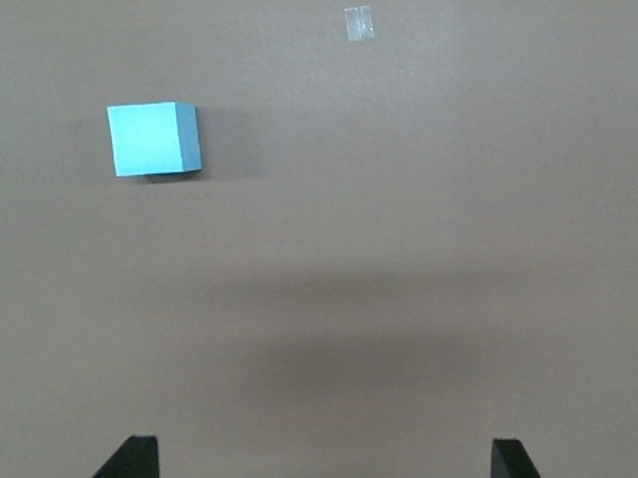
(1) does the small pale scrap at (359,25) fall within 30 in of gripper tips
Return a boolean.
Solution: True
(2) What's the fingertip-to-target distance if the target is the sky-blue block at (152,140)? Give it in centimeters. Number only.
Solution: 40.3
